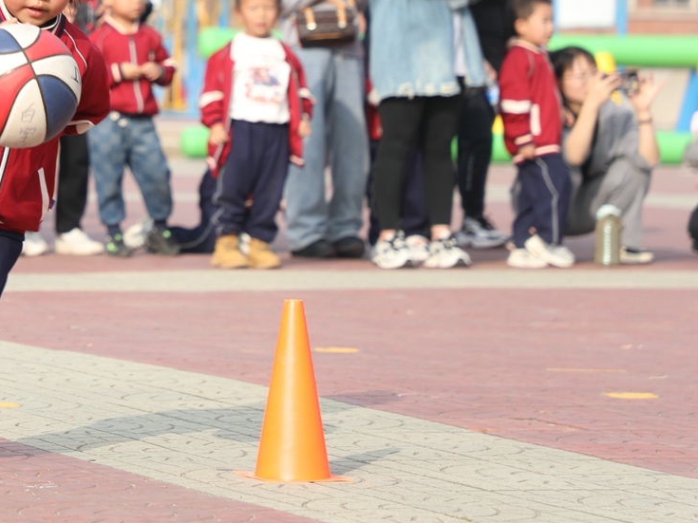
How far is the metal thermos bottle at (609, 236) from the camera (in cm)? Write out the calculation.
Endpoints: (609, 207), (607, 265)
Real size ≈ 36.2 cm
Apparent size = √((609 − 607)² + (265 − 207)²) = 58 px
Focal length ≈ 3070 px
Distance = focal length × real size ÷ apparent size = 3070 × 36.2 ÷ 58 = 1916.1 cm
